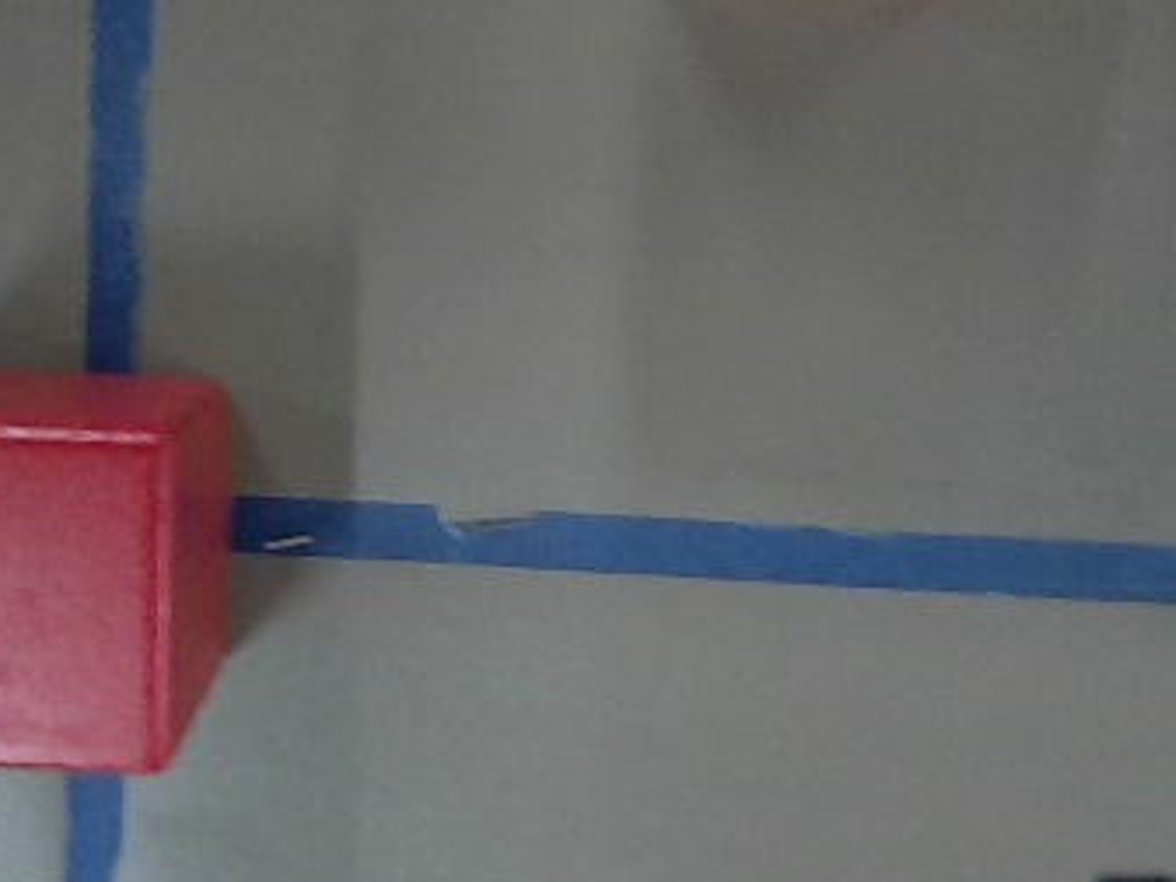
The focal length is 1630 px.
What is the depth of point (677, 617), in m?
0.272
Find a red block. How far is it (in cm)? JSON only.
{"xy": [22, 526], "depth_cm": 22.3}
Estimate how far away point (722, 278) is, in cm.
26.6
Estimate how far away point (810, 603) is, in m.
0.272
